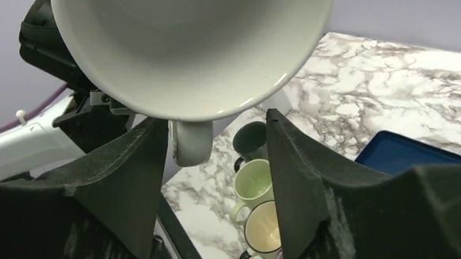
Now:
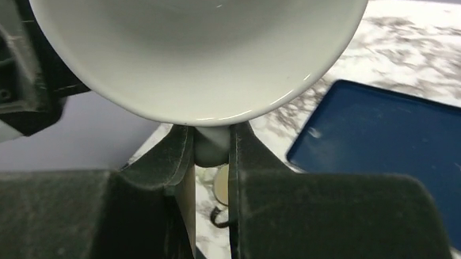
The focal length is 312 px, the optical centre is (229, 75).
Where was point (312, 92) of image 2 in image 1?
[354, 140]
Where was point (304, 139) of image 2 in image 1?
hidden
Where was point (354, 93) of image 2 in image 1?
[400, 146]
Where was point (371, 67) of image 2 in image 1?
[420, 121]
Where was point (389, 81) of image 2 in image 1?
[439, 138]
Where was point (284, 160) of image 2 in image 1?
hidden
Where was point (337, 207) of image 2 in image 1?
on the gripper
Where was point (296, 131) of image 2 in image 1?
hidden
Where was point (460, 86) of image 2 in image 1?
out of view
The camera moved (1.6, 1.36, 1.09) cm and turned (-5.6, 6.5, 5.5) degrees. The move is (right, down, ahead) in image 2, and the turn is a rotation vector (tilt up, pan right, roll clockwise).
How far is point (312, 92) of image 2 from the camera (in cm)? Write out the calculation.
Match in image 1: (354, 140)
Lens distortion: small
Without the rotation = (354, 140) rotated by (5.6, -6.5, -5.5) degrees = (317, 97)
Disparity in x = 317 - 312 = 5 px, too small to triangulate
Depth by eye ≈ 68.4 cm
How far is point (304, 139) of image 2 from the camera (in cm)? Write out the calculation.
Match in image 1: hidden, so can't triangulate
Depth by eye ≈ 61.2 cm
